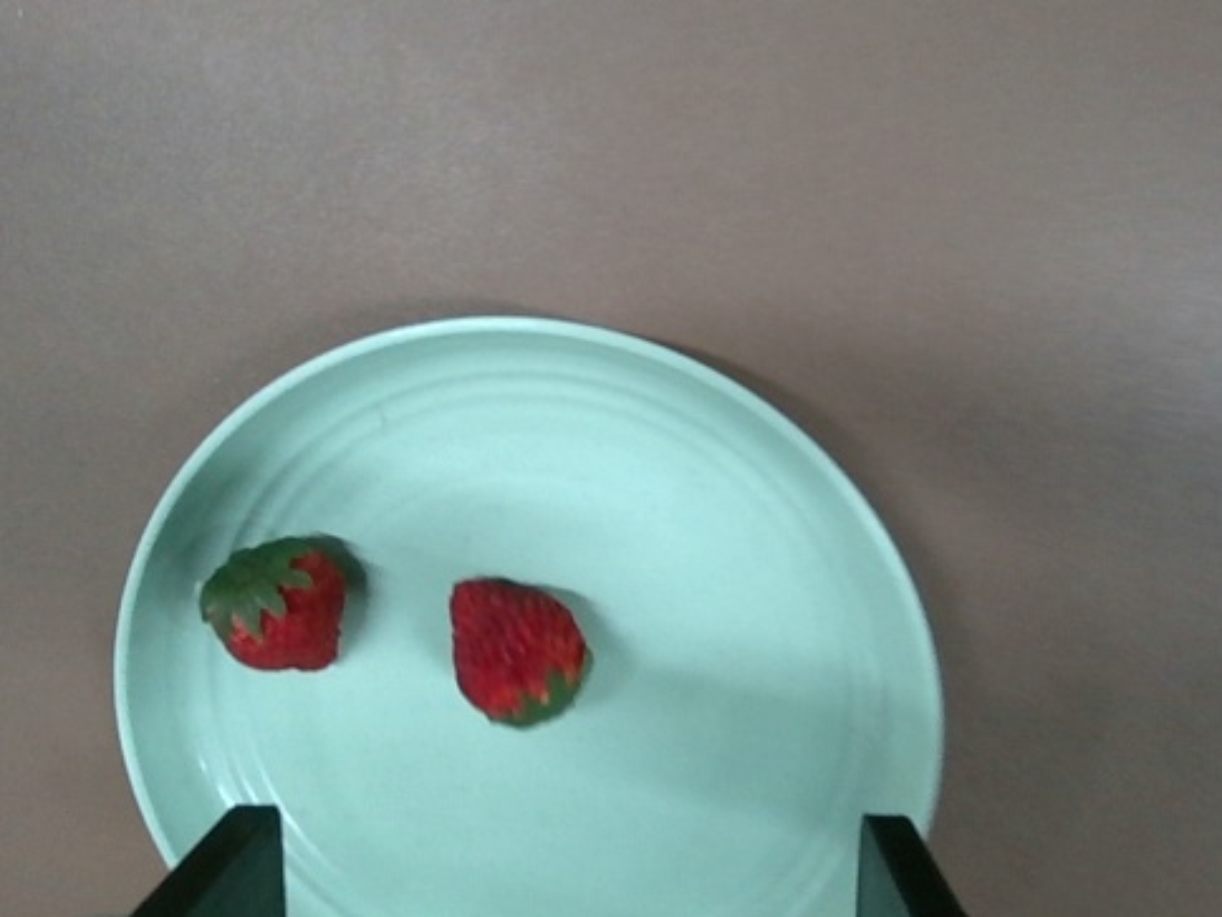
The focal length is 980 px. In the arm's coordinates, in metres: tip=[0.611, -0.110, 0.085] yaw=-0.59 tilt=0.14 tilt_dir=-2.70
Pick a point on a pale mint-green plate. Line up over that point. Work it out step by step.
Pale mint-green plate: pixel (594, 898)
Going straight down, the gripper lands at: (618, 671)
Offset right in the picture ≈ -0.007 m
Offset up in the picture ≈ -0.065 m
Picture right, in the arm's axes = (cos(yaw), sin(yaw)) = (cos(-0.59), sin(-0.59)) = (0.831, -0.556)
Picture up, in the arm's axes = (-sin(yaw), cos(yaw)) = (0.556, 0.831)
Move = offset right × picture right + offset up × picture up = -0.007 × (0.831, -0.556) + (-0.065) × (0.556, 0.831) = (-0.042, -0.050) m
New position = tip + move = (0.611, -0.110) + (-0.042, -0.050) = (0.569, -0.160) m
Length of the move = √((-0.042)² + (-0.050)²) = 0.065 m
Lined up before moving (within 0.02 m)? 0.065 ≥ 0.02, so no
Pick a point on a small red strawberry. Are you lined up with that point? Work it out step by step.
Small red strawberry: pixel (521, 658)
Going straight down, the gripper lands at: (618, 671)
Offset right in the picture ≈ -0.019 m
Offset up in the picture ≈ 0.014 m
Picture right, in the arm's axes = (cos(yaw), sin(yaw)) = (cos(-0.59), sin(-0.59)) = (0.831, -0.556)
Picture up, in the arm's axes = (-sin(yaw), cos(yaw)) = (0.556, 0.831)
Move = offset right × picture right + offset up × picture up = -0.019 × (0.831, -0.556) + 0.014 × (0.556, 0.831) = (-0.008, 0.022) m
New position = tip + move = (0.611, -0.110) + (-0.008, 0.022) = (0.603, -0.088) m
Length of the move = √((-0.008)² + 0.022²) = 0.023 m
Lined up (within 0.02 m)? 0.023 ≥ 0.02, so no
